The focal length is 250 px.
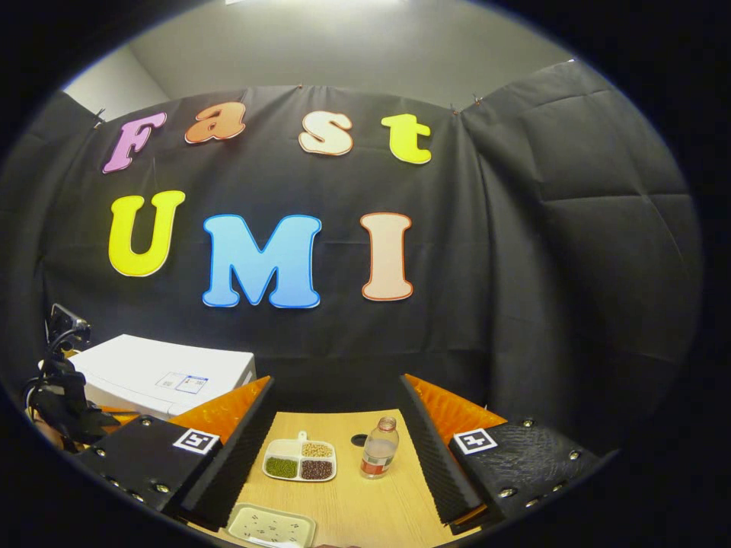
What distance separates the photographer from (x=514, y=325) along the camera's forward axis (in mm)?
530

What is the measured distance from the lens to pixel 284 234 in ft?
2.116

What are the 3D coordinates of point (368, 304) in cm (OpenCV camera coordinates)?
(1.1, 9.9, 70.0)

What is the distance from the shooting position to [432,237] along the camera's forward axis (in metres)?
0.744

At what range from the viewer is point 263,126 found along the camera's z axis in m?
0.611

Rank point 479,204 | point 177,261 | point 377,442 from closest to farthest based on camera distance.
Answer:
point 377,442
point 177,261
point 479,204

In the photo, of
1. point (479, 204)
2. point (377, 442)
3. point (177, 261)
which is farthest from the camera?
point (479, 204)

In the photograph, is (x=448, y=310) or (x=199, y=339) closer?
(x=199, y=339)

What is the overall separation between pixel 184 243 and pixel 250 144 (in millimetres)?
406

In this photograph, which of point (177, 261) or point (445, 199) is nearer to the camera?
point (177, 261)

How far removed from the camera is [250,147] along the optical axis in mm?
603

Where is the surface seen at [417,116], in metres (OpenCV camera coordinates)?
(0.226, -0.699, 0.745)

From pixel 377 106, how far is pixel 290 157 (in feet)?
1.435

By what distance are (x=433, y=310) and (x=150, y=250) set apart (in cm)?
91.2

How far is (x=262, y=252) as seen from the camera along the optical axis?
2.064 ft

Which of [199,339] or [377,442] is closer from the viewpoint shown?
[377,442]

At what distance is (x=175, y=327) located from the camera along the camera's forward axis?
1.795 feet

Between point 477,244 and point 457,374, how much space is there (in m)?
0.482

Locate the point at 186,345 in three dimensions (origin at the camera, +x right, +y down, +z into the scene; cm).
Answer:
(-53.6, 24.6, 55.6)

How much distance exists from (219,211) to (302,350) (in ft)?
1.711

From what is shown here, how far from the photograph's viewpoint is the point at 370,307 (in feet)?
2.299

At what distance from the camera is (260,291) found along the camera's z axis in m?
0.628

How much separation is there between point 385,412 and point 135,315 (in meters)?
0.856
